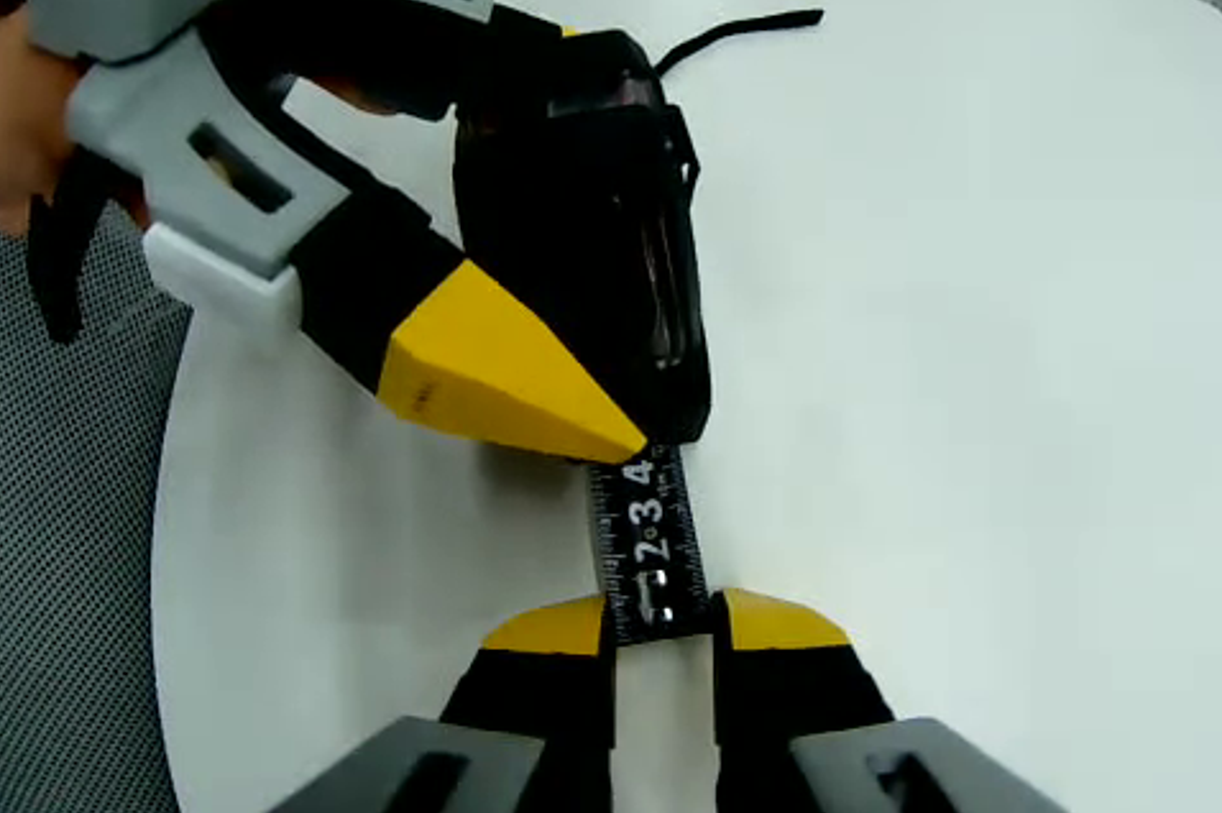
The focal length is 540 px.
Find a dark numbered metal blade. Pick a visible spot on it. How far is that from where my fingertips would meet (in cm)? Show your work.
Where the fingertips would meet: at (687, 587), depth ≈ 12.5 cm
Dark numbered metal blade: at (648, 553), depth ≈ 11.4 cm
Ahead = object depth - fingertip depth = 11.4 - 12.5 = -1.1 cm
Right of the fingertips ≈ -0.9 cm
Down from the fingertips ≈ -1.4 cm
Distance = sqrt(ahead^2 + right^2 + down^2) = sqrt((-1.1)^2 + (-0.9)^2 + (-1.4)^2) = 2.0 cm
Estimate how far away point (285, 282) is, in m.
0.068
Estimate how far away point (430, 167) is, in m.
0.205
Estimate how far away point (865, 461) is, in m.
0.135
